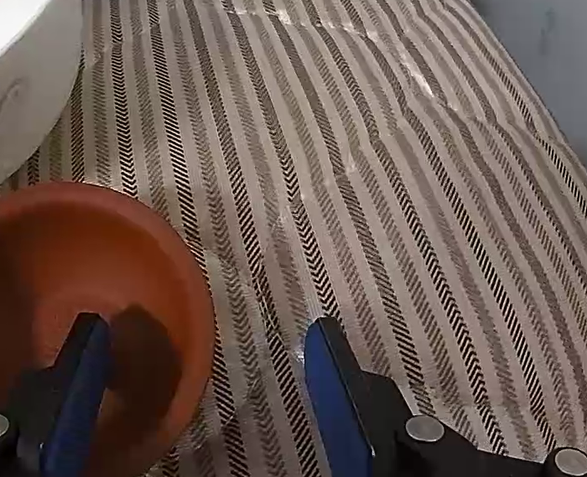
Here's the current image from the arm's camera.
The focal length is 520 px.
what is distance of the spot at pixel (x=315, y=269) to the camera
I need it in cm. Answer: 14.2 cm
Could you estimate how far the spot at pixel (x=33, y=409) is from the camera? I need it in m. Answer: 0.074 m
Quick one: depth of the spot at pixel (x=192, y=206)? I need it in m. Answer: 0.149 m
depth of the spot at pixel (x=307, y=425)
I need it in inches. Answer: 4.8 in
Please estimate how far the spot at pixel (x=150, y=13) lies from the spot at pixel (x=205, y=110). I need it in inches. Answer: 2.5 in
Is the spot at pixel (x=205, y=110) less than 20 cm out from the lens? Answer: yes
